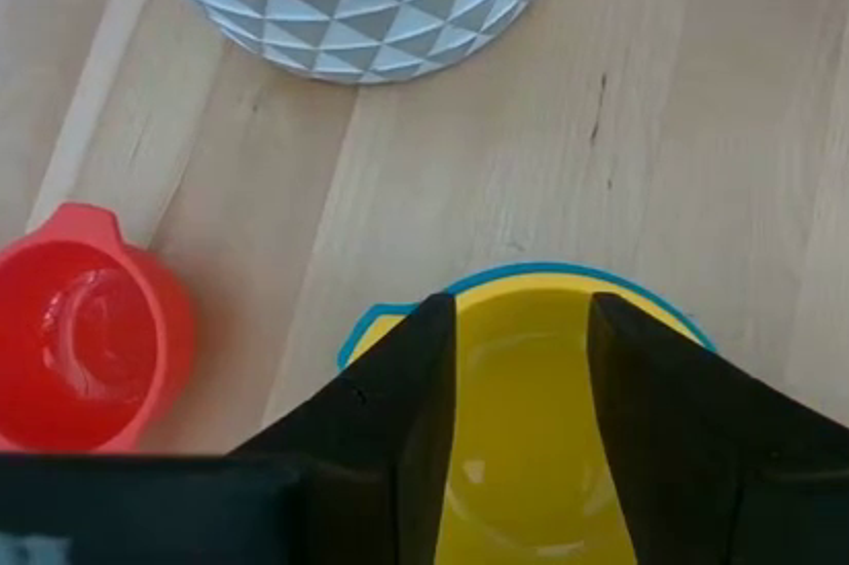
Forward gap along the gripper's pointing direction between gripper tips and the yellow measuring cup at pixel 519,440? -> About 0.04 m
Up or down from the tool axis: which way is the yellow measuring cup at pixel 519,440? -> Down
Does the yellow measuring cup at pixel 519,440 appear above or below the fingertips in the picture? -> Below
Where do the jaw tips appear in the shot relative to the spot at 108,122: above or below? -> Below
